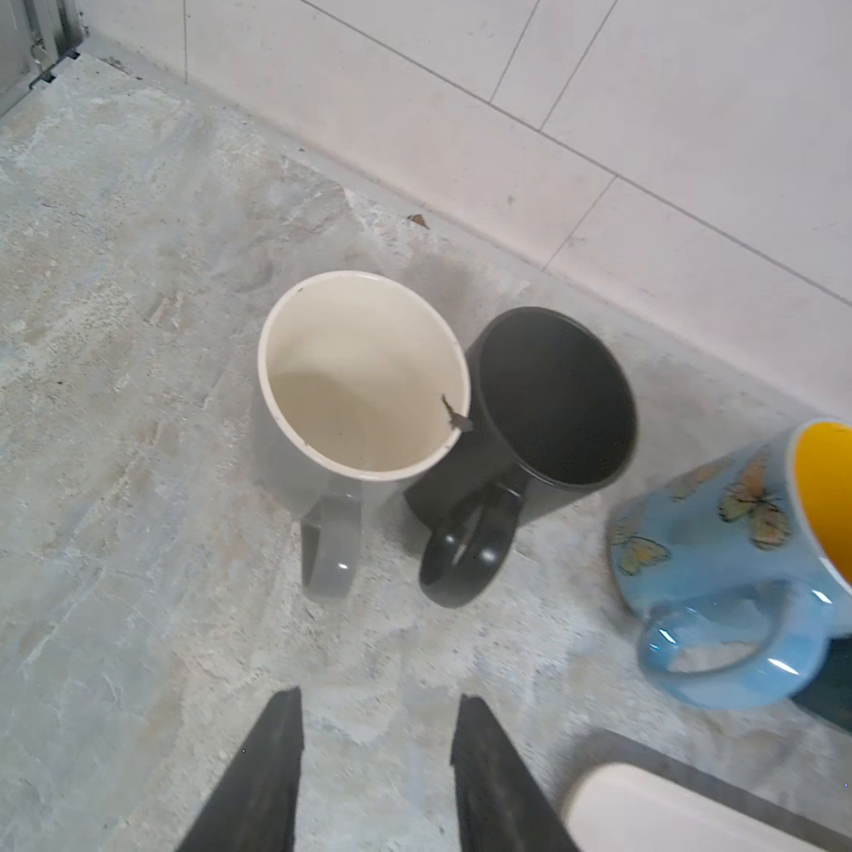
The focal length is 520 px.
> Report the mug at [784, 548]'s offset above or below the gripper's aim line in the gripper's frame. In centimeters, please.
5 down
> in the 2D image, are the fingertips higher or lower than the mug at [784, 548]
lower
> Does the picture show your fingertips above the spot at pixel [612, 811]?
yes
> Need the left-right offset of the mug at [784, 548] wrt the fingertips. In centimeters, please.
17 right
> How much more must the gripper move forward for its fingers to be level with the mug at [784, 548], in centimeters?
10
